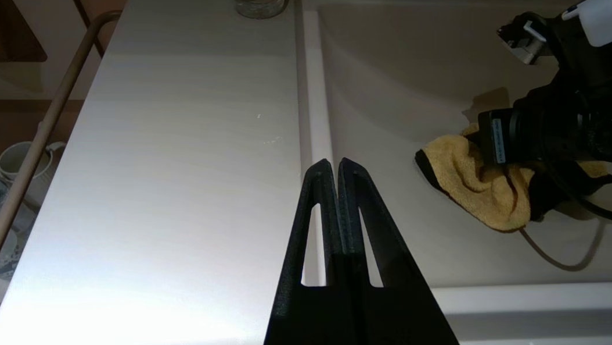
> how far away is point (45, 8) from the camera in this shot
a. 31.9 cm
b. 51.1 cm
b. 51.1 cm
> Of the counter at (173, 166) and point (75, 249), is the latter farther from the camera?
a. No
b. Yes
a. No
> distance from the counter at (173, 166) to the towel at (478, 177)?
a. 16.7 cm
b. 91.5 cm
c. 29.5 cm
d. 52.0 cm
c. 29.5 cm
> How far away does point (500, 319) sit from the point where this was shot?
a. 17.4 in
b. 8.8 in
b. 8.8 in
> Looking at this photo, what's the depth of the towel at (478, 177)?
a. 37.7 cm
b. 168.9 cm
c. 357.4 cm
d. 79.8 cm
a. 37.7 cm
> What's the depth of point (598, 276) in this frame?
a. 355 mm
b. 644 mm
a. 355 mm
